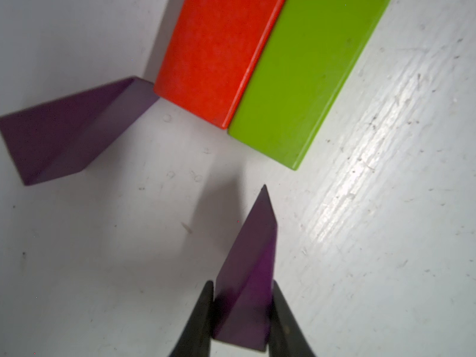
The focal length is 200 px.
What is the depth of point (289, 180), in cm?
10.5
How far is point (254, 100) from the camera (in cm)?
6.9
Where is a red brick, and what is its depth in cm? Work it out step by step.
Location: (215, 62)
Edges: (174, 28), (255, 65)
Size in the image = √((255 - 174)² + (65 - 28)²) = 89 px
Actual size ≈ 2.9 cm
Depth = focal length × actual size / size in the image = 200 × 2.9 / 89 = 6.5 cm
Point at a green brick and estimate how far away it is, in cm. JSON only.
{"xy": [304, 83], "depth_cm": 6.7}
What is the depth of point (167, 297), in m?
0.126
